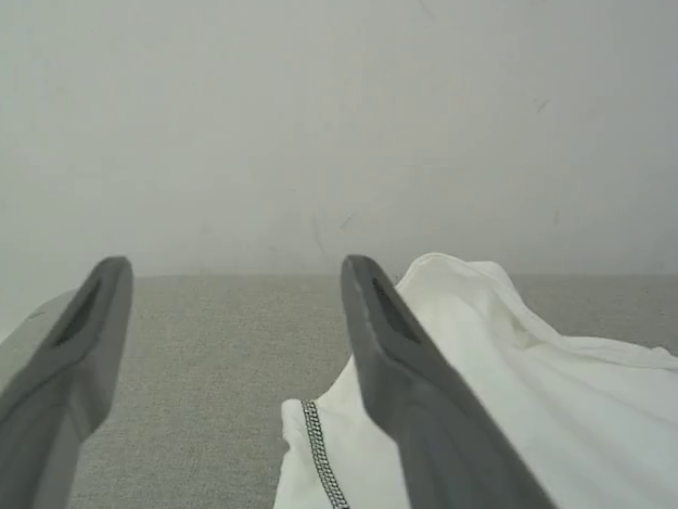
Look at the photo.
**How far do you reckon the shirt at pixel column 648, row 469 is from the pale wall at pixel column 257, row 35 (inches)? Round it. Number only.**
19

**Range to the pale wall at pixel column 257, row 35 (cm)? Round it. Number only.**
54

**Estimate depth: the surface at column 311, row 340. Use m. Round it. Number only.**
0.42

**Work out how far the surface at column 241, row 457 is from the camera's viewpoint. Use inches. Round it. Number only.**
13

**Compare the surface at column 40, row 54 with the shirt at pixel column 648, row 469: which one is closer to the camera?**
shirt at pixel column 648, row 469

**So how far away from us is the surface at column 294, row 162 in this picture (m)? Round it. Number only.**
0.61

